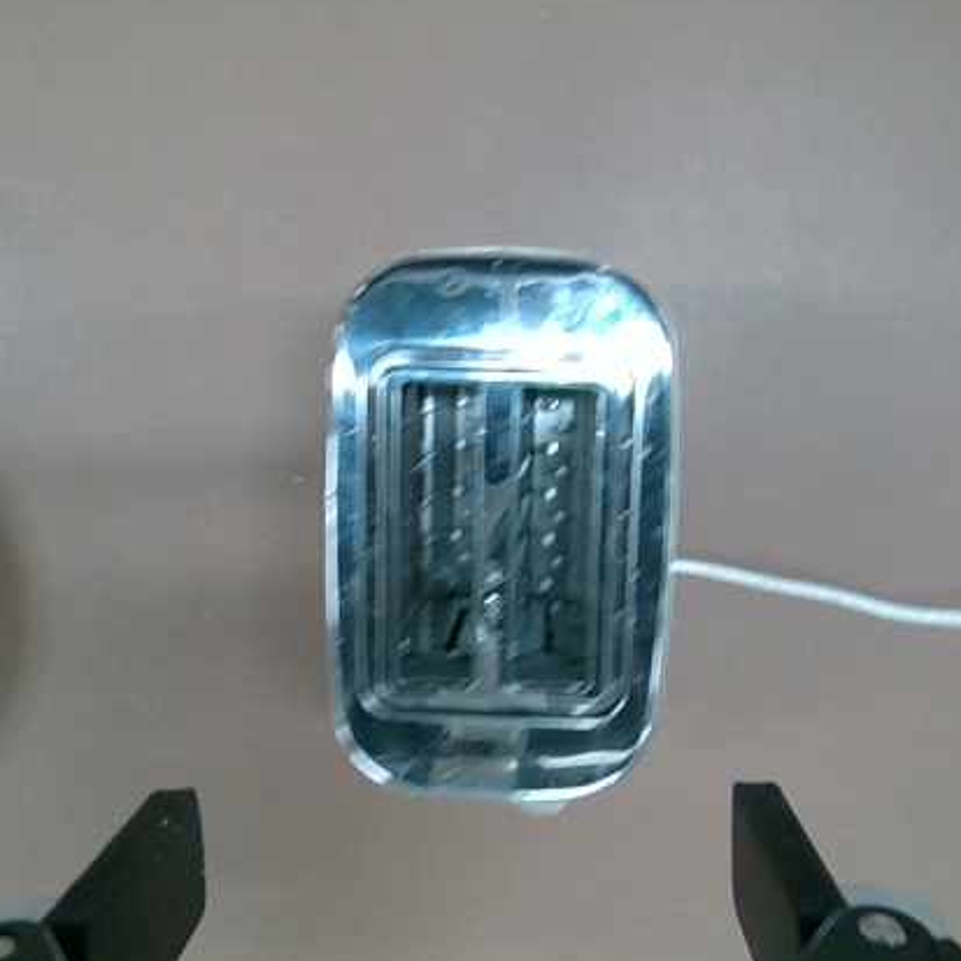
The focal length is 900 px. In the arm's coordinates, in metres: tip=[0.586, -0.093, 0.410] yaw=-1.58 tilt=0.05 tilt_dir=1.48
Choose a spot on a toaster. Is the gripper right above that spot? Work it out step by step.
Toaster: at (503, 522)
Where the gripper would land: (526, 544)
Offset right in the picture ~ -0.009 m
Offset up in the picture ~ 0.011 m
Picture right, in the arm's axes = (cos(yaw), sin(yaw)) = (cos(-1.58), sin(-1.58)) = (-0.009, -1.000)
Picture up, in the arm's axes = (-sin(yaw), cos(yaw)) = (1.000, -0.009)
Move = offset right * picture right + offset up * picture up = -0.009 * (-0.009, -1.000) + 0.011 * (1.000, -0.009) = (0.011, 0.009) m
Target = tip + move = (0.586, -0.093) + (0.011, 0.009) = (0.597, -0.084) m
Distance to move = sqrt(0.011**2 + 0.009**2) = 0.014 m
Lined up (within 0.02 m)? 0.014 < 0.02, so yes
